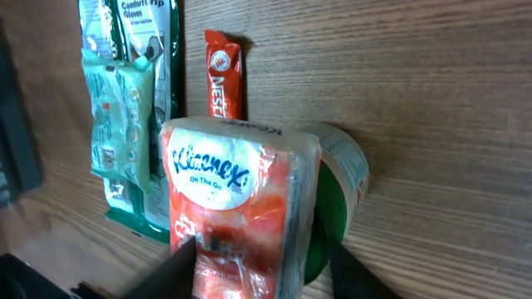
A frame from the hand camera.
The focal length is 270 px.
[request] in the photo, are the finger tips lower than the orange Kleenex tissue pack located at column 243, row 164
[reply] Yes.
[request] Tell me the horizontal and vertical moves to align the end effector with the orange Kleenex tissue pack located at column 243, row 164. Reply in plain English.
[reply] Shift it 0.6 centimeters to the left and 3.3 centimeters up.
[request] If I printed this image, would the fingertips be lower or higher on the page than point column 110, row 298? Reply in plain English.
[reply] The fingertips are higher in the image.
